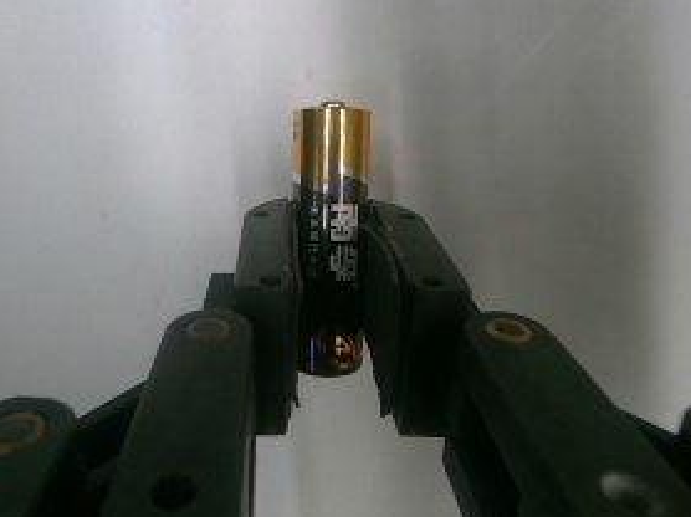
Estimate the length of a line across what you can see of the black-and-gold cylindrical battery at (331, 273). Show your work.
True size ≈ 4.8 cm
Opposite edges: (331, 103), (331, 374)
Apparent size = 374 − 103 = 271 px
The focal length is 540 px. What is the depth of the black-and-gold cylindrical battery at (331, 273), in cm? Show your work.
Distance = focal length × true size / apparent size = 540 × 4.8 / 271 = 9.6 cm
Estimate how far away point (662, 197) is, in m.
0.130
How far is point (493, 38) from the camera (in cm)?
12.4
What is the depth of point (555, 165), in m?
0.128
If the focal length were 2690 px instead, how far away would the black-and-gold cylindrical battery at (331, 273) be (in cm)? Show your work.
Distance = focal length × true size / apparent size = 2690 × 4.8 / 271 = 47.6 cm
